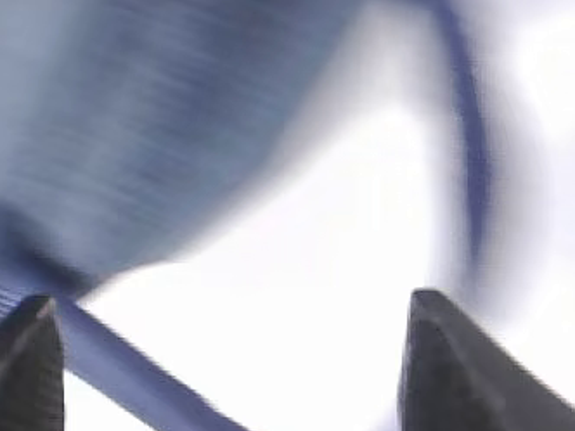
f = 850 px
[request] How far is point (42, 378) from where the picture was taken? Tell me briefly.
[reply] From the viewpoint of this photo, point (42, 378) is 10.4 cm away.
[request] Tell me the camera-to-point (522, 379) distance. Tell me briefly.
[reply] In camera coordinates, point (522, 379) has a depth of 9.4 cm.
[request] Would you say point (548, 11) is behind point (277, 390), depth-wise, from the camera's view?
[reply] no
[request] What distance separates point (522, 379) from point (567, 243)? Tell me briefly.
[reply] As the crow flies, point (522, 379) to point (567, 243) is 19.9 cm.
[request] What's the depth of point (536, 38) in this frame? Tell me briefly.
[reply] Along the camera's viewing axis, point (536, 38) is 29.0 cm out.
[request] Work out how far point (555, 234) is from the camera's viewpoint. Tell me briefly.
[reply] Seen from the camera, point (555, 234) lies at a depth of 28.5 cm.
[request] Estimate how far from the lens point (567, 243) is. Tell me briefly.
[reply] Point (567, 243) has a depth from the camera of 28.2 cm.
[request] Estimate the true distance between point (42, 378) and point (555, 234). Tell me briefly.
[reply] The straight-line distance between point (42, 378) and point (555, 234) is 21.6 cm.
